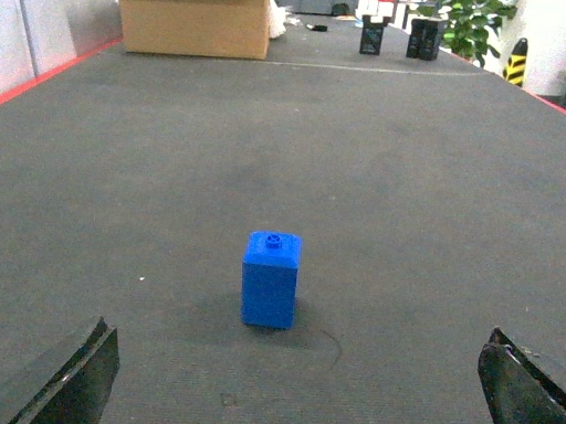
the point at x=419, y=61 camera depth (cm): 155.8
est. distance the point at x=419, y=61 to the point at x=464, y=242 (cm): 119.8
proximity winner the point at x=210, y=342 vs the point at x=119, y=63: point at x=210, y=342
the point at x=53, y=84 vs the point at x=189, y=337 closest: point at x=189, y=337
range the point at x=53, y=84 to the point at x=545, y=339 (cm): 108.5
